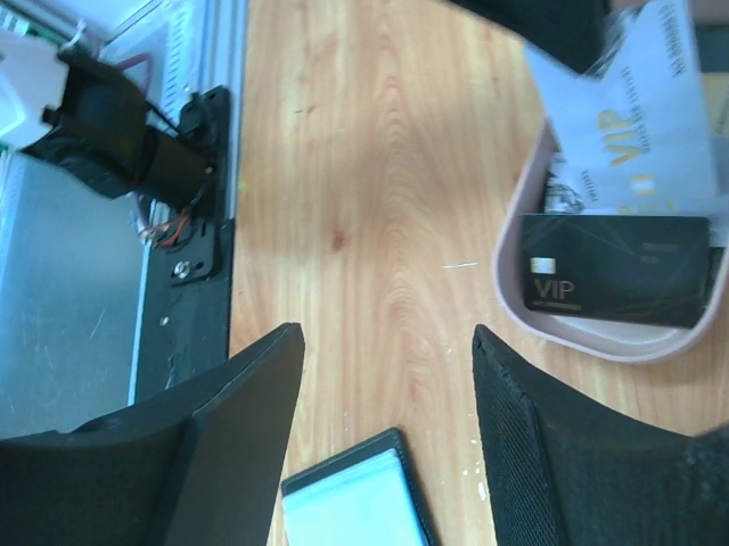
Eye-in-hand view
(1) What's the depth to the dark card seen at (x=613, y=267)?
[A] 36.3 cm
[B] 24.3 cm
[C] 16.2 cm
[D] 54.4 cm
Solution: [B] 24.3 cm
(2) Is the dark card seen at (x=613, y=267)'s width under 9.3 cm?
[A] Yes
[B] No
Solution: [A] Yes
